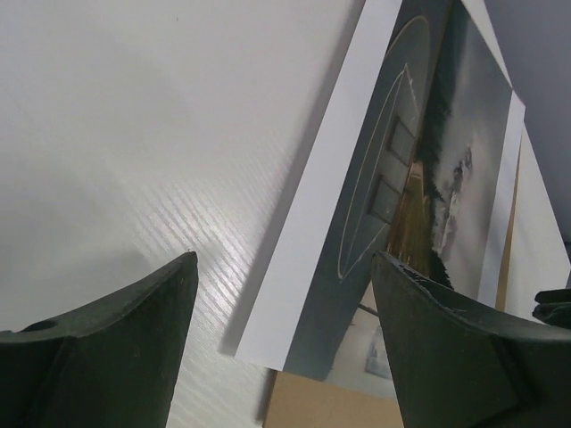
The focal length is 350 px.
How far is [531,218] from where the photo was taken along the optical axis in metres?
0.46

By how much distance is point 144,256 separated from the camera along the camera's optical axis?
0.543ft

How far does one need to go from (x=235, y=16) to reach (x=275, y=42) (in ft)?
0.09

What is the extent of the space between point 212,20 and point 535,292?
500 mm

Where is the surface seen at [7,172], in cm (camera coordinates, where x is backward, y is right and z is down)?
(-13.6, -11.1, -1.8)

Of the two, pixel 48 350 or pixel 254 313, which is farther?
pixel 254 313

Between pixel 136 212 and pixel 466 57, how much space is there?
373 mm

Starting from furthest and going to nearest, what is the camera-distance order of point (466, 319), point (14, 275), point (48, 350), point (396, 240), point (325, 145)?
point (396, 240)
point (325, 145)
point (14, 275)
point (466, 319)
point (48, 350)

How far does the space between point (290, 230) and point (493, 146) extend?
311mm

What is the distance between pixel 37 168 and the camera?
0.466 ft

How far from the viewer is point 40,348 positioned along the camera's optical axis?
0.05 m

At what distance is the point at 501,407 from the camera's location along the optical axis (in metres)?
0.06

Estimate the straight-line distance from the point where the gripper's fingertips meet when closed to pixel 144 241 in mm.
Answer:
69

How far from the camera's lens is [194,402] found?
0.572 feet

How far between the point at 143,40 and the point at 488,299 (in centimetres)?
39.1

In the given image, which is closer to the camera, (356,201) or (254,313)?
(254,313)

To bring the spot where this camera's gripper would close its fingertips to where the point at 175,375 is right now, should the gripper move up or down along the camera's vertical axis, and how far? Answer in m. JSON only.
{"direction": "down", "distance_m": 0.037}

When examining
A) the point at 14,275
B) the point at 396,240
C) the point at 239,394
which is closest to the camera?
the point at 14,275

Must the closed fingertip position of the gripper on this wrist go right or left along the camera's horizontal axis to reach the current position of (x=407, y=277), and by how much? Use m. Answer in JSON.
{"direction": "right", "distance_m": 0.039}

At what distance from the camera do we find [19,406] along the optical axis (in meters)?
0.06

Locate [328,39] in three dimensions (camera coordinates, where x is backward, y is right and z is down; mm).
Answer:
(-247, 29, -126)

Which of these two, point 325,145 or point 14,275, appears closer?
point 14,275

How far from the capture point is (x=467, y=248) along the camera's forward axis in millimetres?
348

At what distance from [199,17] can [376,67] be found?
0.15m

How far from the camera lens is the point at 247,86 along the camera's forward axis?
20.5cm

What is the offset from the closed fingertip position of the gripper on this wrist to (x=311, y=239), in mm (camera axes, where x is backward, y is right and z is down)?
(-76, 17, -3)

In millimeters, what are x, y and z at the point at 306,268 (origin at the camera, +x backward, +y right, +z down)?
(-221, 11, 33)
